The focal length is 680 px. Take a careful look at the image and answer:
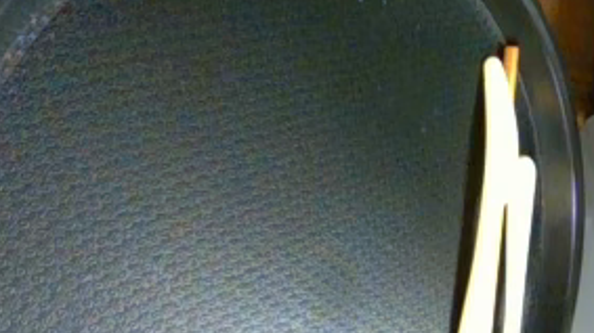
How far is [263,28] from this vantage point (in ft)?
0.89

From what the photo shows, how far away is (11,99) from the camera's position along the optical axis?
0.22 meters

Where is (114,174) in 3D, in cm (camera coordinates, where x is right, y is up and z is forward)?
(-6.2, -0.3, 24.0)

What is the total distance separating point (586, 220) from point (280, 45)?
25.5cm

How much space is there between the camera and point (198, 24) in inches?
10.02

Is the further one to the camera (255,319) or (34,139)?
(255,319)

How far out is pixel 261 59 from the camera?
272 millimetres

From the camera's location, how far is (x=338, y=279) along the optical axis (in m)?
0.30

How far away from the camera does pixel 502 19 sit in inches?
13.87

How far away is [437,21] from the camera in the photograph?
0.33 meters

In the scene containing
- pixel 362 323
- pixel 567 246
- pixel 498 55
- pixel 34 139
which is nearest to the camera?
pixel 34 139

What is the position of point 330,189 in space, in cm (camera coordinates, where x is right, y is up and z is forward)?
(1.5, -1.0, 29.9)

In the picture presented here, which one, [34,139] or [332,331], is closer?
[34,139]

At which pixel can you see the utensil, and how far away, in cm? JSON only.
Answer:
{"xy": [483, 235], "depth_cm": 36.4}

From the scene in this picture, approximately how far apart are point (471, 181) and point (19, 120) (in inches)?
8.86

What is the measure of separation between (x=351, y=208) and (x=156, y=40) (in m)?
0.11

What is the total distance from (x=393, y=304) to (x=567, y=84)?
0.530 feet

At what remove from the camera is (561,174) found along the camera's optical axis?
0.39 metres
